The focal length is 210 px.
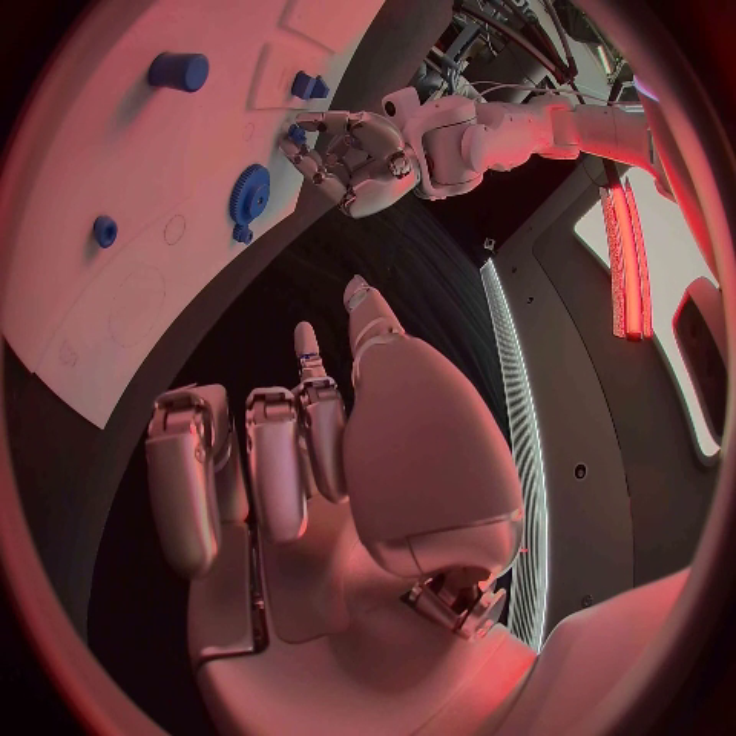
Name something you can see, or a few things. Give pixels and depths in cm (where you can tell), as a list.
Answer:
- board (154, 230)
- gear (249, 189): 16.8 cm

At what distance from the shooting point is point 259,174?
0.17 meters

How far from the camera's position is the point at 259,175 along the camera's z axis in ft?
0.56

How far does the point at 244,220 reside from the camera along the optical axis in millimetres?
187
